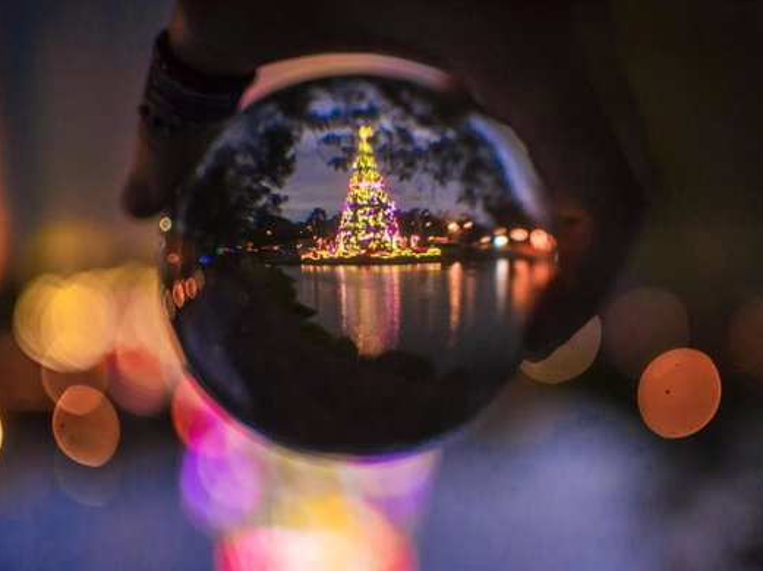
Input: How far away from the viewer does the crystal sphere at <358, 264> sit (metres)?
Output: 0.275 m.
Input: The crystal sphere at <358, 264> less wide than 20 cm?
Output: Yep.
